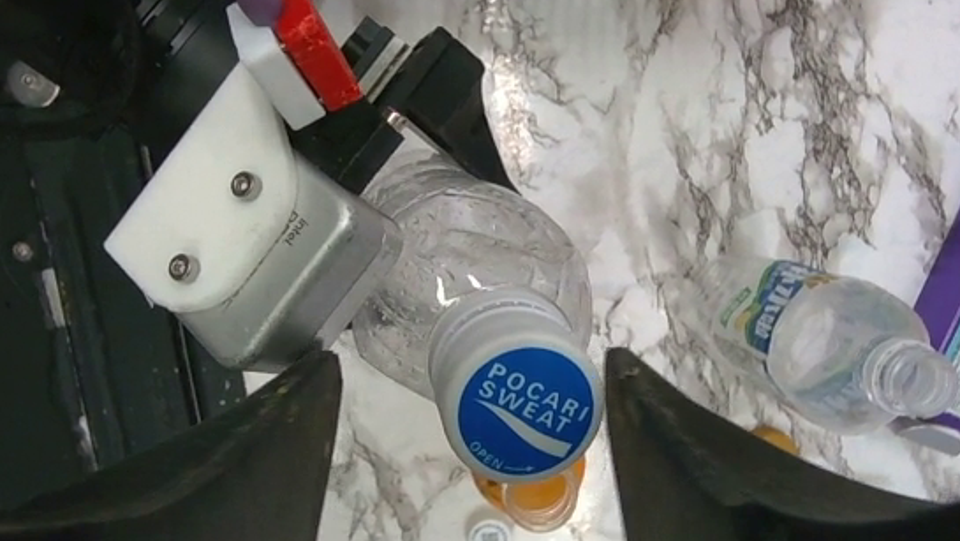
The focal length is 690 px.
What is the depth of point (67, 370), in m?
0.424
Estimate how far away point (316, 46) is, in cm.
11.6
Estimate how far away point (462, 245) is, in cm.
16.3
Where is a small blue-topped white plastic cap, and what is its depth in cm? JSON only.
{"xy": [515, 381], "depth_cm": 12.2}
